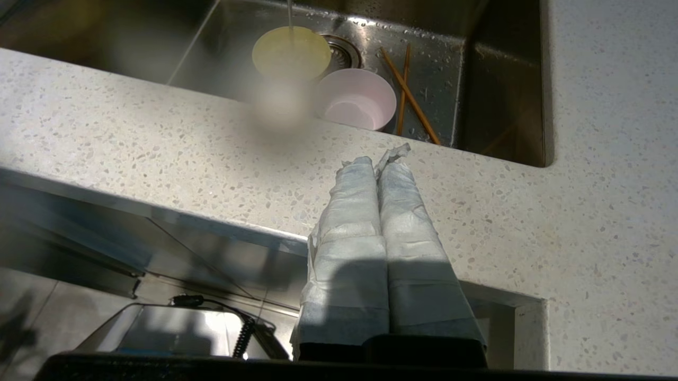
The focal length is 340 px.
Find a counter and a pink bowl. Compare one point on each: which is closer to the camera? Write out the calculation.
Counter: pixel (159, 142), depth ~ 25.1 cm
Pink bowl: pixel (354, 97), depth ~ 54.1 cm
Compare the depths: 25.1 < 54.1
Closer to the camera: counter
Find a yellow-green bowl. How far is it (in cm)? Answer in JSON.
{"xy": [291, 53], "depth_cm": 53.6}
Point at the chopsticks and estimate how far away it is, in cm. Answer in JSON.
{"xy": [410, 97], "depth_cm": 53.9}
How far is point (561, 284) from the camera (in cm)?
21.2
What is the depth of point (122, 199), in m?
0.236
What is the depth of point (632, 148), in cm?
26.2
